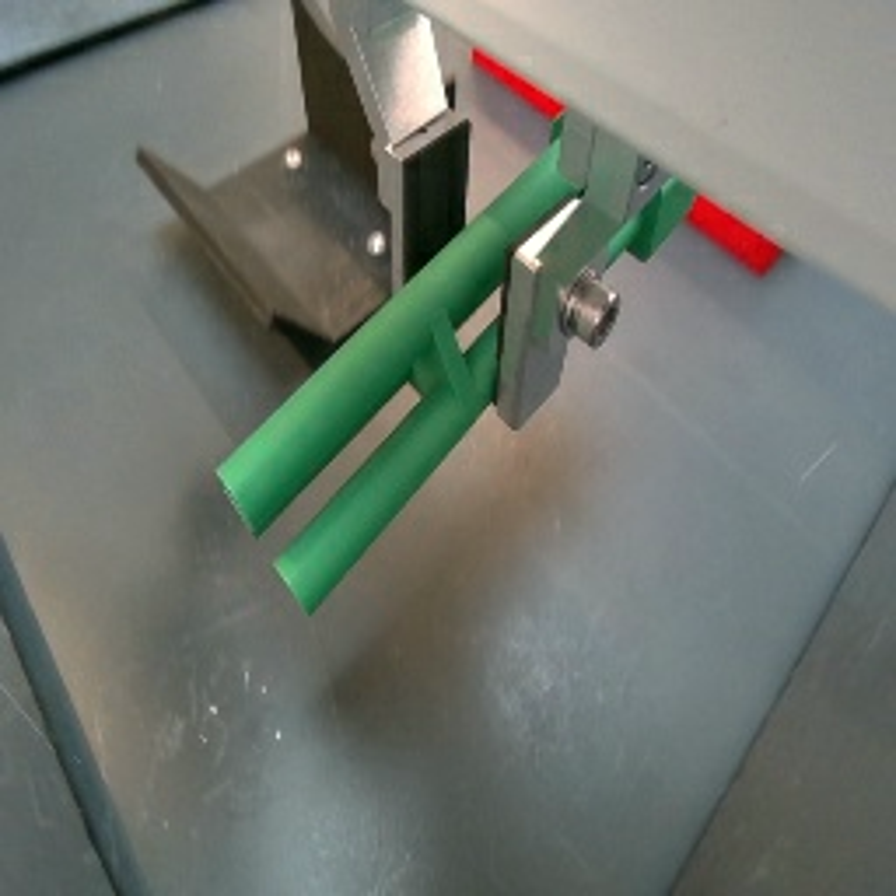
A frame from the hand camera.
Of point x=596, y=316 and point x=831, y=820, point x=831, y=820 is lower.
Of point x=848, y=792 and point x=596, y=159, point x=848, y=792 is lower.
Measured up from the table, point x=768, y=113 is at 16.7 centimetres.
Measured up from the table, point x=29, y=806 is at 1.8 centimetres.
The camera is 19.4 centimetres above the table.
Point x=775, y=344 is 0.0 centimetres above the table.
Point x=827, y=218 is 16.3 centimetres above the table.
